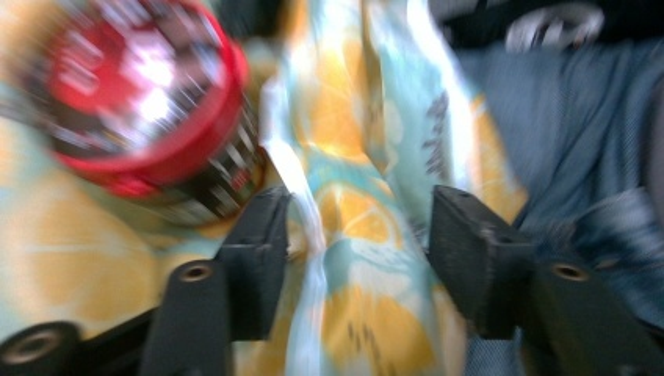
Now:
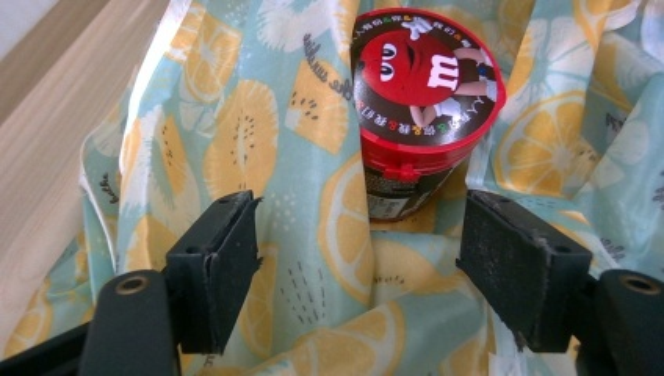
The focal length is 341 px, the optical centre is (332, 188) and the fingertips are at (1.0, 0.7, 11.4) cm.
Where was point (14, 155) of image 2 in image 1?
out of view
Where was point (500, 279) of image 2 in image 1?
[166, 296]
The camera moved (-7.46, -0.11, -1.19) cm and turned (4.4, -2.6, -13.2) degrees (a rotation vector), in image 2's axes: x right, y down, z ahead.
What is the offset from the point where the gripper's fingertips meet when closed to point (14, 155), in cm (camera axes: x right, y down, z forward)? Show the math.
In image 1: out of view, so can't triangulate
Depth by eye ≈ 17.4 cm
Right of the camera ≈ -16.4 cm
Down from the camera ≈ -1.7 cm
From the fingertips = (right, down, depth) - fingertips = (-16.4, -1.7, 17.4) - (1.0, 0.7, 11.4) = (-17.4, -2.4, 6.0) cm
Between the fingers? no
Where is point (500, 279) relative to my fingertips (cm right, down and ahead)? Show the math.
In image 1: (166, 296)
Lens distortion: small
Corrected for the turn = (166, 296) rotated by (-4.4, 2.6, 13.2) degrees = (158, 283)
Parallax in x = 158 - 500 = -342 px
Pixels from centre = 158 - 332 = -174 px
Depth = (focal length × move right - pixels from centre × move ahead) / parallax = (341 × (-7.46) - (-174) × (-1.19)) / (-342) = (-2543.86 - 207.06) / (-342) = -2750.92 / (-342) = 8.0 cm
Right of the camera = (x - centre x) × depth / focal length = (500 - 332) × 8.0 / 341 = 3.9 cm
Down from the camera = (y - centre y) × depth / focal length = (279 - 188) × 8.0 / 341 = 2.1 cm
From the fingertips = (right, down, depth) - fingertips = (3.9, 2.1, 8.0) - (1.0, 0.7, 11.4) = (2.9, 1.4, -3.4) cm
Between the fingers? maybe
